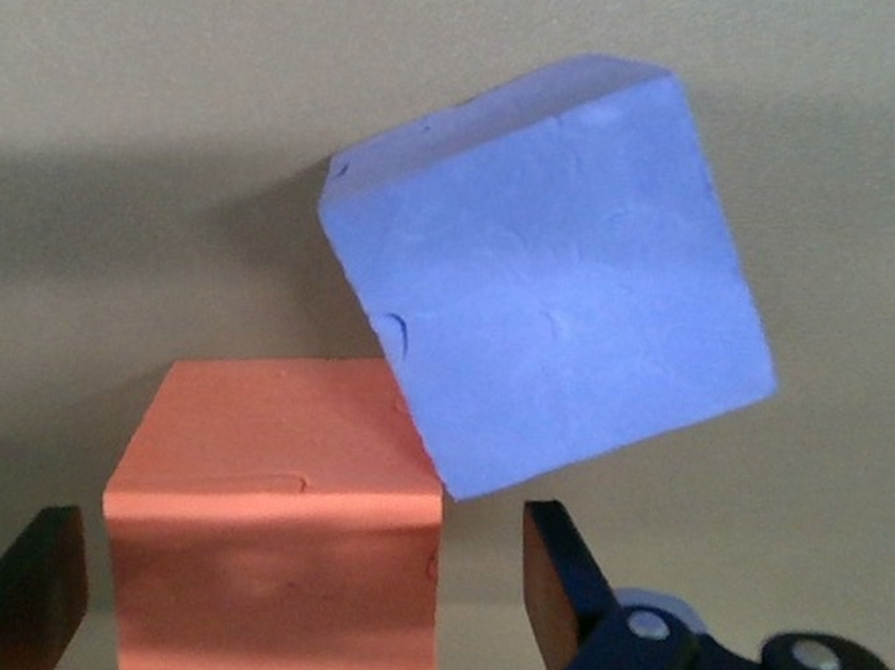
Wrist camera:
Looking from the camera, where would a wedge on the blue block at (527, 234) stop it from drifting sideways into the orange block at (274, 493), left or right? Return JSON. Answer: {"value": "left"}
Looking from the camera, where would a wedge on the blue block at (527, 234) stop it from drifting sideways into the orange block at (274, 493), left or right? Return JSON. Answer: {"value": "left"}
